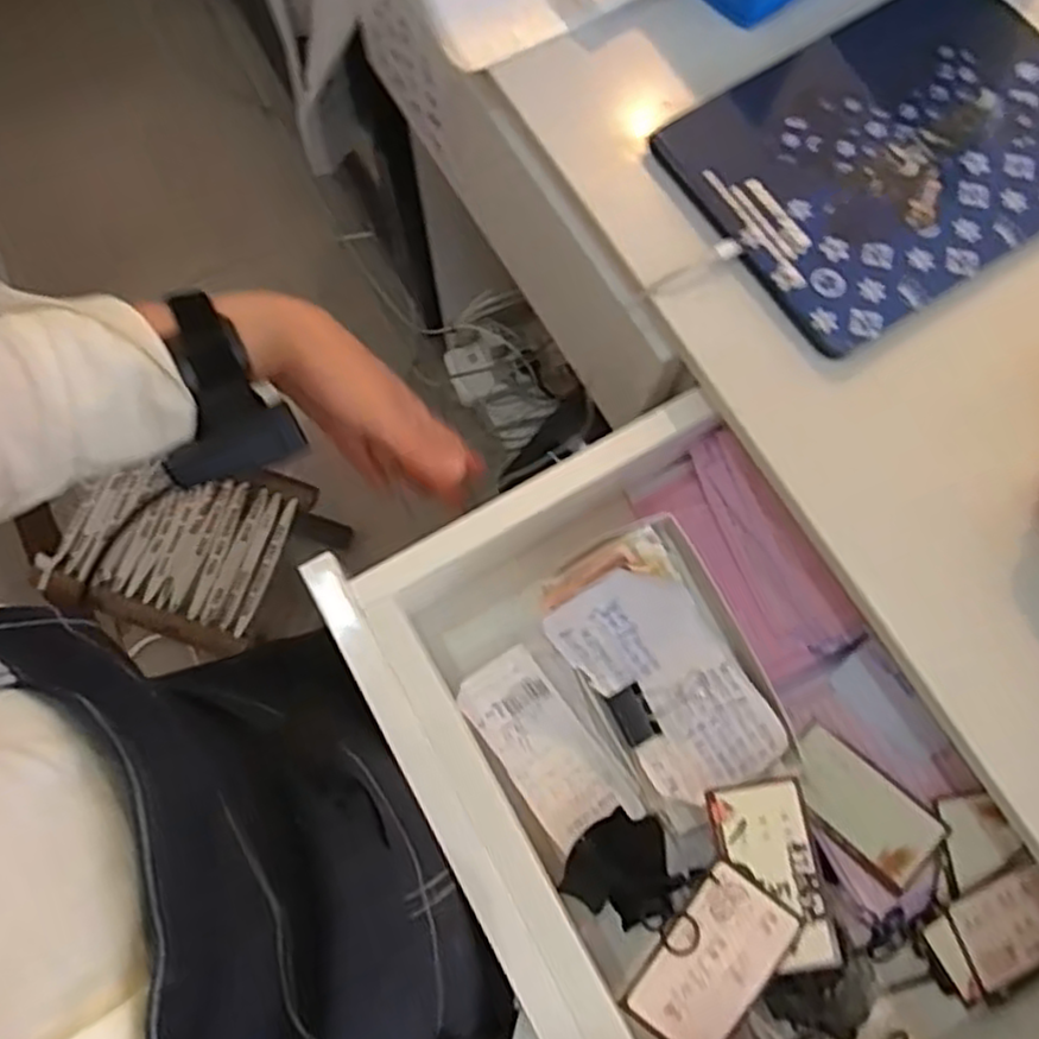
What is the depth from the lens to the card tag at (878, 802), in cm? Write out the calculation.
Edge pixels: (799, 739), (936, 854)
Physical size across the view ≈ 10.3 cm
Size in pixels = √((936 - 799)² + (854 - 739)²) = 179 px
Focal length ≈ 840 px
Distance = focal length · physical size / size in pixels = 840 · 10.3 / 179 = 48.3 cm
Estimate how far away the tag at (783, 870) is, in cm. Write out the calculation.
Edge pixels: (748, 784), (804, 972)
Physical size across the view ≈ 10.0 cm
Size in pixels = √((804 - 748)² + (972 - 784)²) = 196 px
Distance = focal length · physical size / size in pixels = 840 · 10.0 / 196 = 42.9 cm
